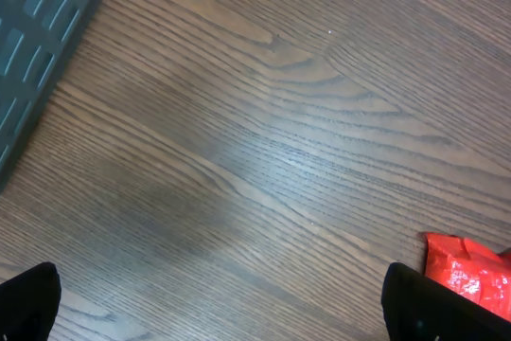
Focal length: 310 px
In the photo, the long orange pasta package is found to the right of the gripper.
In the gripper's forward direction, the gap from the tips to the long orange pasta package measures 118 millimeters.
